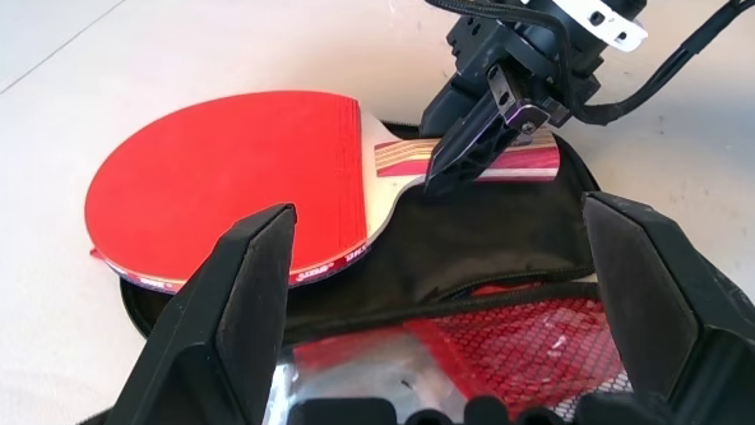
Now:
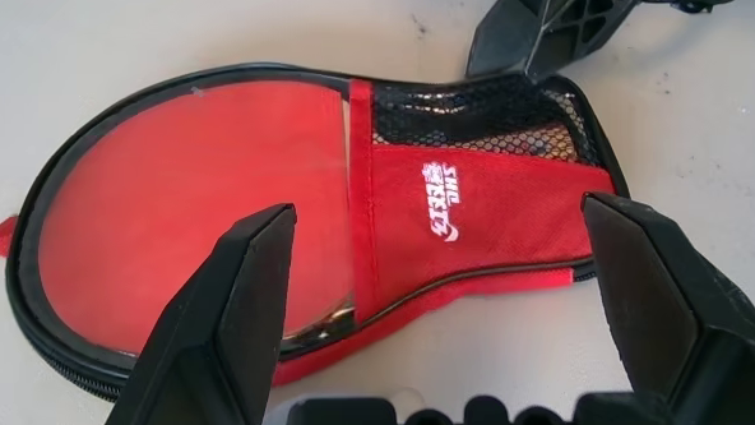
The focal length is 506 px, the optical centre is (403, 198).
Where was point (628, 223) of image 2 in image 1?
on the gripper
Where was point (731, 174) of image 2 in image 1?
[719, 199]
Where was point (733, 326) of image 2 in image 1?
on the gripper
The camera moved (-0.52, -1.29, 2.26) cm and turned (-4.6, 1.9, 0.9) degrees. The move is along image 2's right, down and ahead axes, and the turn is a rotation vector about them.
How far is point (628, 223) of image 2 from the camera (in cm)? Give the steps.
In image 1: it moves with the camera, so can't triangulate
Depth ≈ 10.3 cm
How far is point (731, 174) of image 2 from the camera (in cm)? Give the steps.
In image 1: (719, 199)
Lens distortion: small
With the camera's turn undone = (719, 199) rotated by (4.6, -1.9, -0.9) degrees = (697, 154)
Disparity in x = 697 - 731 = -34 px
Pixels from centre = 697 - 403 = 294 px
Depth = (focal length · move right - pixels from centre · move ahead) / disparity = (506 · (-0.52) - 294 · 2.26) / (-34) = (-263.12 - 664.44) / (-34) = -927.56 / (-34) = 27.3 cm
